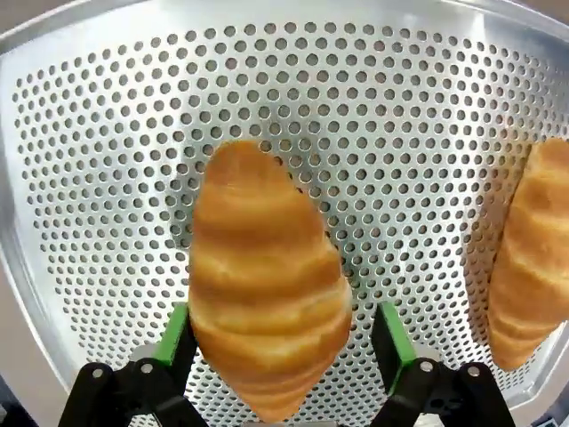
Any idea how wide the golden croissant-shaped bread near [271, 295] is (cm)? Use a full sentence. Answer: Edge to edge, the golden croissant-shaped bread near [271, 295] spans 6.1 centimetres.
Let me know the depth of the golden croissant-shaped bread near [271, 295]. (in cm) Use a full sentence. Answer: The golden croissant-shaped bread near [271, 295] appears at a camera distance of 11.0 centimetres.
